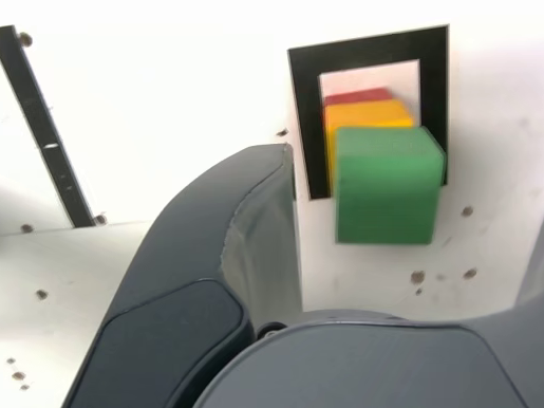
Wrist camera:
> which of pixel (491, 243) and pixel (481, 88) does the camera see from farther away
pixel (491, 243)
> Distance of pixel (35, 15) relative to pixel (52, 301)?
roughly 23.7 cm
> Distance from camera: which is greater, pixel (52, 301) or pixel (186, 70)?
pixel (52, 301)
> What's the distance from my viewpoint to pixel (35, 15)?
roughly 25.9 cm
> Depth reading at pixel (454, 153)?
roughly 27.2 cm
> i need the depth for pixel (79, 122)
roughly 28.9 cm
> Give an estimate of the distance between pixel (454, 153) and pixel (79, 122).
roughly 25.9 cm
